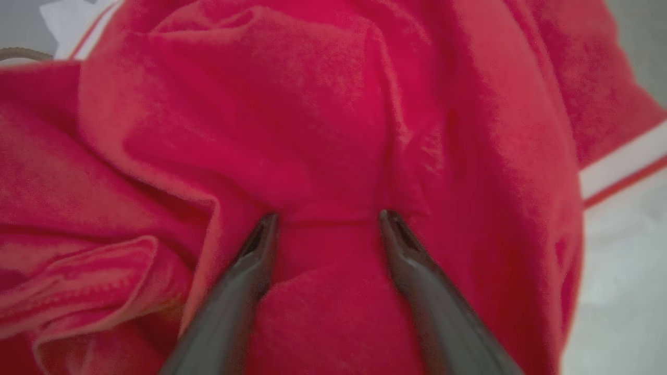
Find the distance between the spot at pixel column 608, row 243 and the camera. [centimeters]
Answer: Estimated at 10.3 cm.
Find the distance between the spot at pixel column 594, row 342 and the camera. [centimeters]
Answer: Estimated at 9.7 cm.
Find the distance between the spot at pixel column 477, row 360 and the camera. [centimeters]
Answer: Estimated at 5.3 cm.
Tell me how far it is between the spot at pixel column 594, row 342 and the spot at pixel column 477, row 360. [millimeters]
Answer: 93 mm or so.
